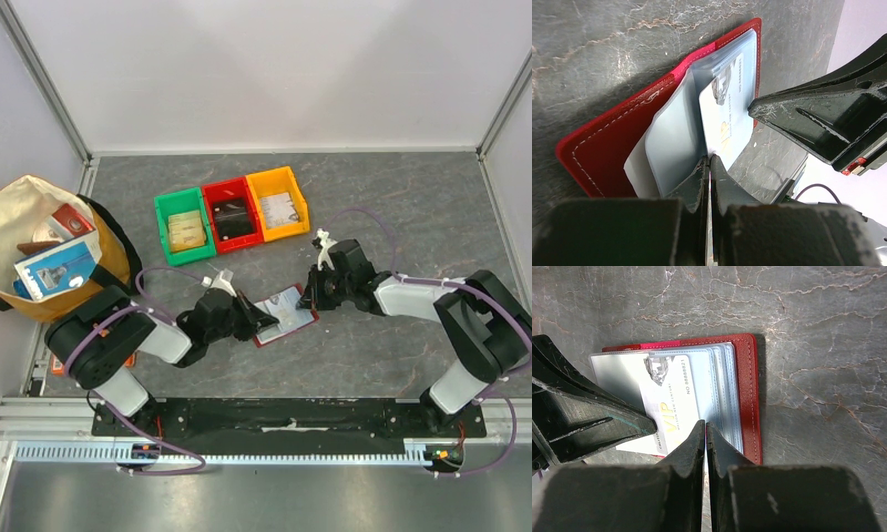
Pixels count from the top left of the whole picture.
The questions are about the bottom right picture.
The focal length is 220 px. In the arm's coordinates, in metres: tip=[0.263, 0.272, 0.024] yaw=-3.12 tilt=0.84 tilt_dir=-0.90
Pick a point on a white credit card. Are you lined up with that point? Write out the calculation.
White credit card: pixel (671, 399)
Spot straight below the gripper: (717, 418)
Error right in the image ≈ -0.033 m
Error up in the image ≈ 0.014 m
Image right, in the arm's axes = (cos(yaw), sin(yaw)) = (cos(-3.12), sin(-3.12)) = (-1.000, -0.022)
Image up, in the arm's axes = (-sin(yaw), cos(yaw)) = (0.022, -1.000)
Move = error right * image right + error up * image up = -0.033 * (-1.000, -0.022) + 0.014 * (0.022, -1.000) = (0.033, -0.013) m
New position = tip + move = (0.263, 0.272) + (0.033, -0.013) = (0.296, 0.259) m
Length of the move = sqrt(0.033^2 + (-0.013)^2) = 0.035 m
Lined up (within 0.02 m)? 0.035 >= 0.02, so no
